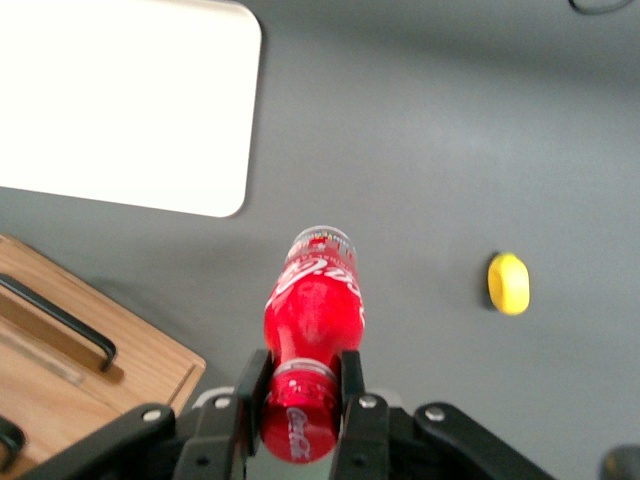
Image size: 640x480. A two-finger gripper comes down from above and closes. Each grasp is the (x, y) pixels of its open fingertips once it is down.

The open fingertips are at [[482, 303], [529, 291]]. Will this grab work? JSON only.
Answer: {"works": true}

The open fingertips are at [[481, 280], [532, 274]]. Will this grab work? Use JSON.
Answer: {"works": true}

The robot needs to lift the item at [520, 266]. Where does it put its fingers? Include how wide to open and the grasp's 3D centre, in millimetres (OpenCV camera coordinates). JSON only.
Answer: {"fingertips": [[481, 278], [532, 277]], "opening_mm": 74, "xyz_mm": [258, 53, 542]}

